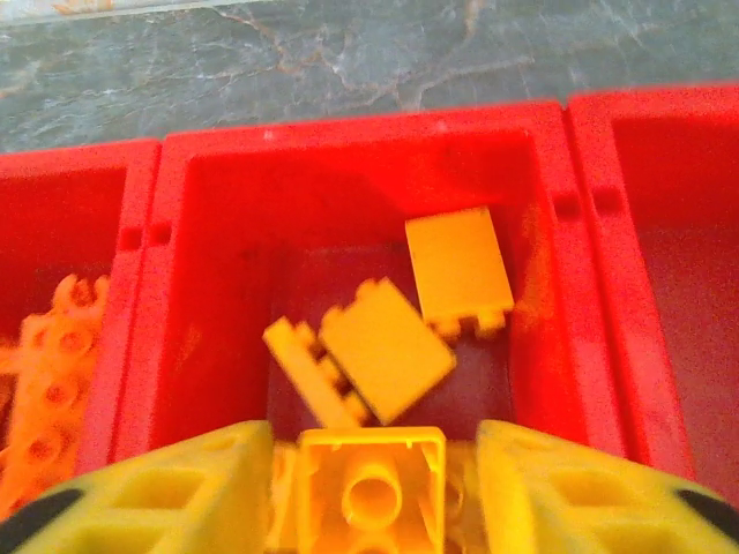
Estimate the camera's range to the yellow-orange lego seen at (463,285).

~15.7 cm

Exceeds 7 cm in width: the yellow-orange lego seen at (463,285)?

no

